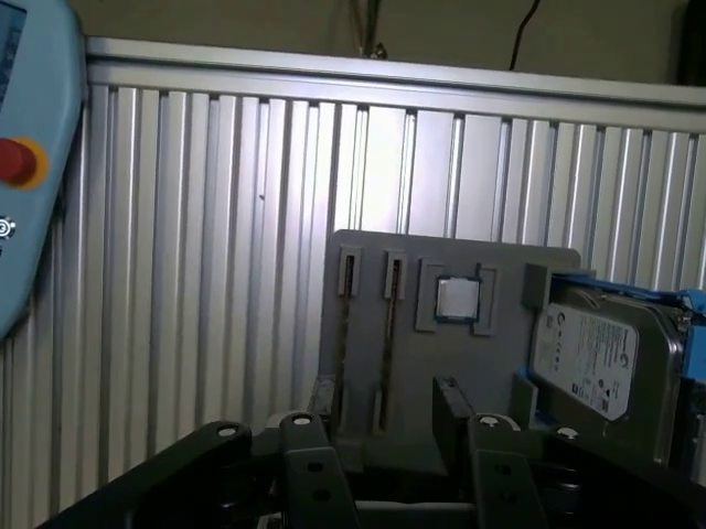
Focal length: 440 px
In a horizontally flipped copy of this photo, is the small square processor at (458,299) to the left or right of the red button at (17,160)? Left.
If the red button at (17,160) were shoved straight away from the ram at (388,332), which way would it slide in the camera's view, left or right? Left.
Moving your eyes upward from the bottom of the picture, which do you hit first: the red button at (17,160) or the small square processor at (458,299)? The small square processor.
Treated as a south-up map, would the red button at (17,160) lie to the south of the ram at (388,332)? Yes.
